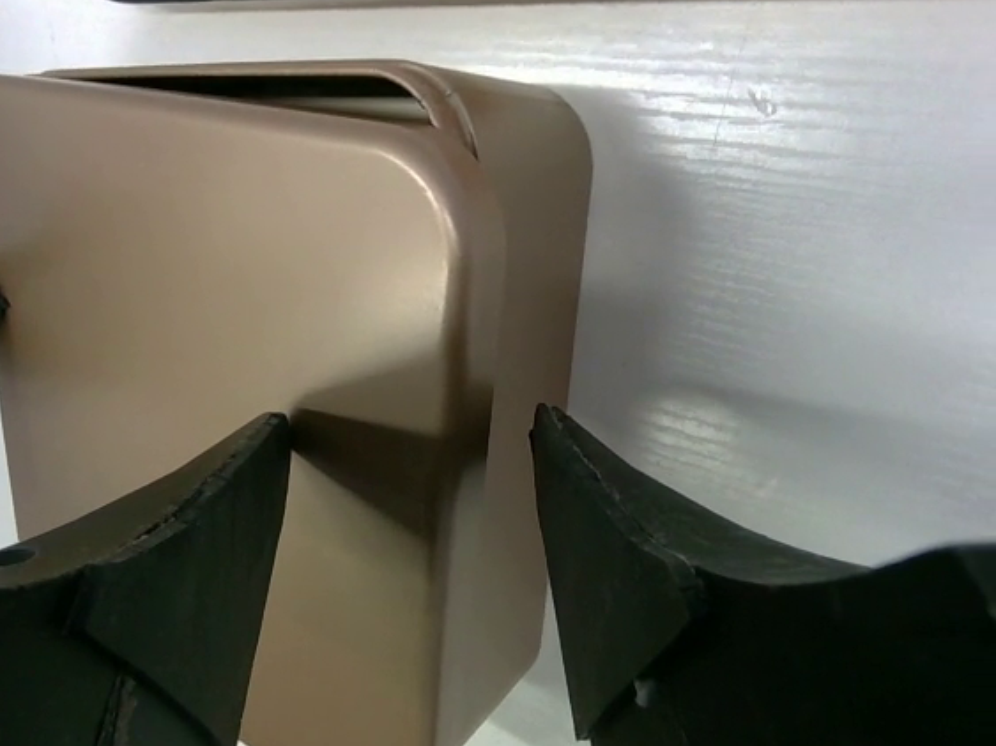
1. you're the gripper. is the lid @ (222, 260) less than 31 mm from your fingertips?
no
